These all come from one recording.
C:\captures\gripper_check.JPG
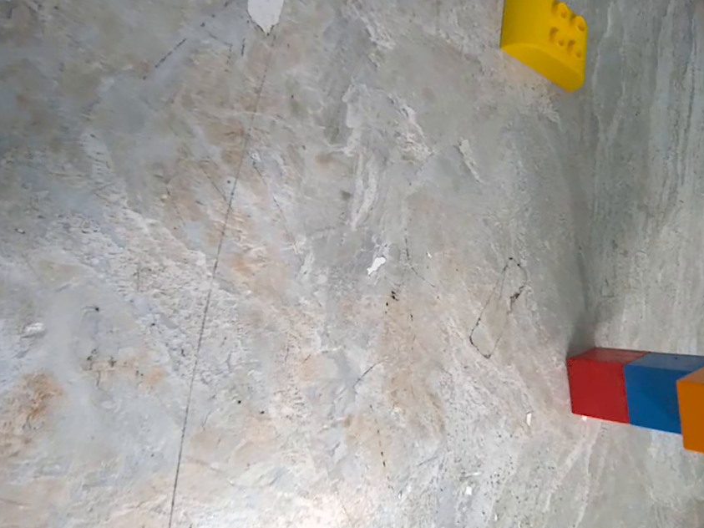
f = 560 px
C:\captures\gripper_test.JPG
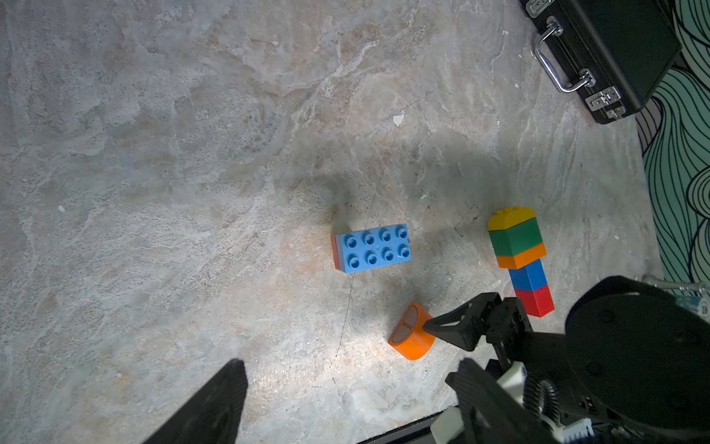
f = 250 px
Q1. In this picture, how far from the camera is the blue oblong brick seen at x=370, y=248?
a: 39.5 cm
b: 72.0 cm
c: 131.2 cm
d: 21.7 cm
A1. d

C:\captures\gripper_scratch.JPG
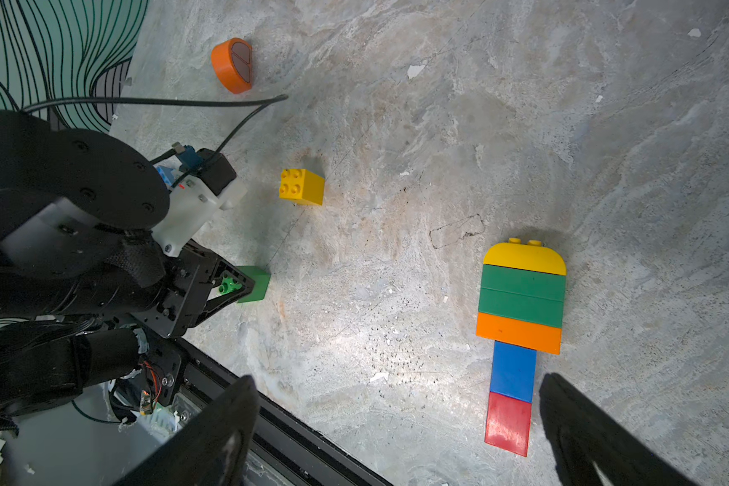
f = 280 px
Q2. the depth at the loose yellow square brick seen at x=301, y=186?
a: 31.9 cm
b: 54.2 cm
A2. a

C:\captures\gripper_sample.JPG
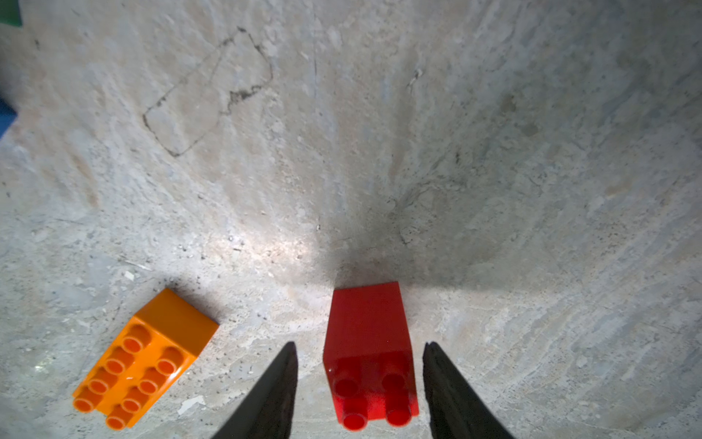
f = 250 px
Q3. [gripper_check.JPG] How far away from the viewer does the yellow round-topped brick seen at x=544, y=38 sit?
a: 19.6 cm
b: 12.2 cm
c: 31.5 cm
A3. c

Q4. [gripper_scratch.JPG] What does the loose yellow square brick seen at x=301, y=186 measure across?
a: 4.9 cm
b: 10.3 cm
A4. a

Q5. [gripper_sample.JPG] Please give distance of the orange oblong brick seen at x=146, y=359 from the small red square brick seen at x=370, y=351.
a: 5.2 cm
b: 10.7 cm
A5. b

